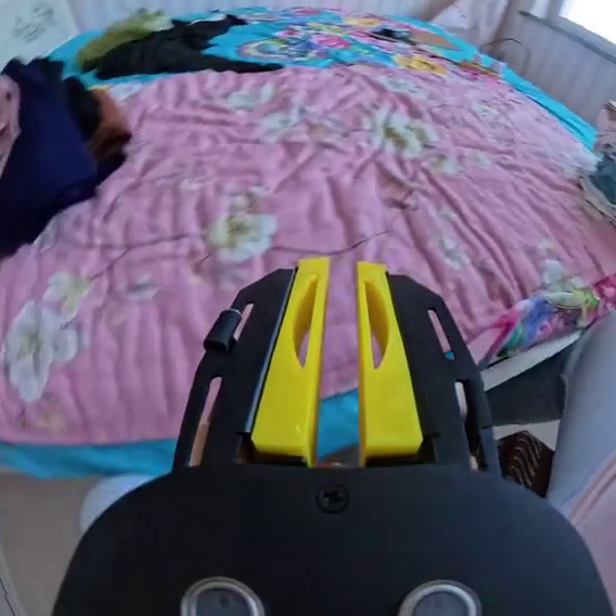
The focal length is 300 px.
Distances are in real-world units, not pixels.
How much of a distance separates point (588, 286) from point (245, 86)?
3.027ft

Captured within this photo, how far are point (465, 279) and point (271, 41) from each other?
118.8cm

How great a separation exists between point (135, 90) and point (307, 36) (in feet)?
2.636

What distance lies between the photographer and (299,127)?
1.885ft

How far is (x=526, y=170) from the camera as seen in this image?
21.69 inches

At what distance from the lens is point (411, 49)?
0.988 m

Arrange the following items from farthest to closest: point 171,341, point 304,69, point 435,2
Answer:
point 435,2, point 304,69, point 171,341

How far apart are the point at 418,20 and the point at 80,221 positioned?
7.943 ft

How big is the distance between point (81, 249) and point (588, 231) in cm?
96.2

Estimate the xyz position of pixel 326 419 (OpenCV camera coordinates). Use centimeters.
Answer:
(1.9, 12.4, 33.2)

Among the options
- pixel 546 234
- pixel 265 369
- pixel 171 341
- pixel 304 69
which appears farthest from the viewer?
pixel 304 69

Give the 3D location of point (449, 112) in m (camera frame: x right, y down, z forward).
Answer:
(0.382, -0.529, 0.657)

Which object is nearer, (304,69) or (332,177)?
(332,177)

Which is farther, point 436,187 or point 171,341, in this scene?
point 436,187

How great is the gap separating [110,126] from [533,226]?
828 millimetres

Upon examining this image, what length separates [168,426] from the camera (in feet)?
1.044

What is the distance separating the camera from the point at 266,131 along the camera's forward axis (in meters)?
0.554

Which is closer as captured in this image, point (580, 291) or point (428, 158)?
point (580, 291)

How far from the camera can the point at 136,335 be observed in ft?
1.136

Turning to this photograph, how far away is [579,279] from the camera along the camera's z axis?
421 millimetres

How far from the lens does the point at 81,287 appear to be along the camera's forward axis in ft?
1.201

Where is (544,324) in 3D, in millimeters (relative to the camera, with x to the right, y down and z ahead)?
(393, 43, 414)

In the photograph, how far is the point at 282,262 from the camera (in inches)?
15.66
